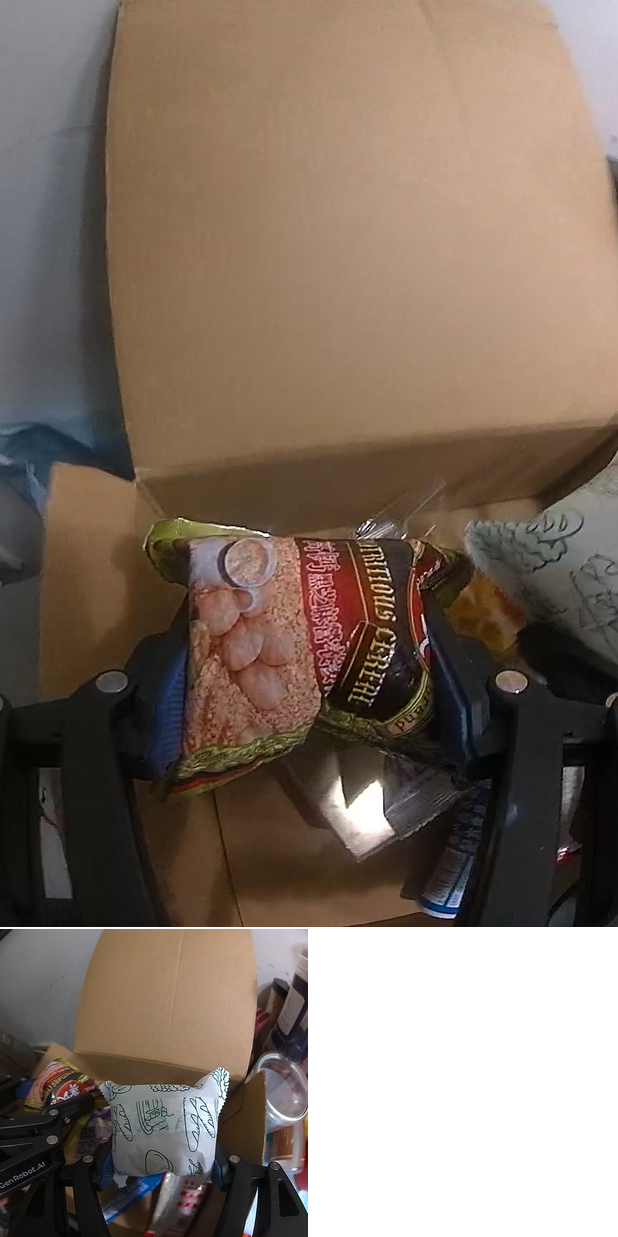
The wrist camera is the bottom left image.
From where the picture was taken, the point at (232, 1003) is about 0.116 m away.
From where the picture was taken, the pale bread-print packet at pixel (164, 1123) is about 0.075 m away.
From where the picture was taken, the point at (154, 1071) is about 0.178 m away.
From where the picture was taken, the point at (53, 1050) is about 0.168 m away.
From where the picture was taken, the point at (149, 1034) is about 0.153 m away.
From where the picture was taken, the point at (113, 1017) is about 0.162 m away.
